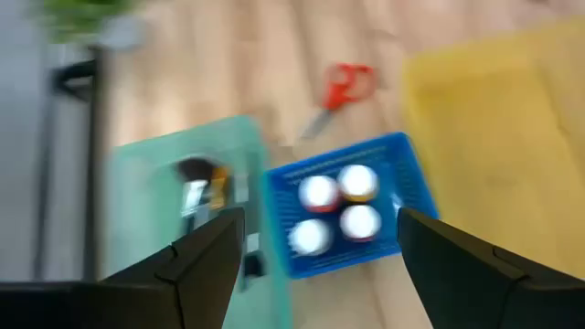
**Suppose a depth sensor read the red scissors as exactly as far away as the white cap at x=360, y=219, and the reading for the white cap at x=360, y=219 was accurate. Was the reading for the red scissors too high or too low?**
Too low.

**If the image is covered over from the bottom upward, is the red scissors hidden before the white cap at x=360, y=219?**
No.

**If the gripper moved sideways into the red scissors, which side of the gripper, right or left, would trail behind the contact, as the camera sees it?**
Left.

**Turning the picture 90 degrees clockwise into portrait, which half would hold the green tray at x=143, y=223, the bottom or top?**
Top.

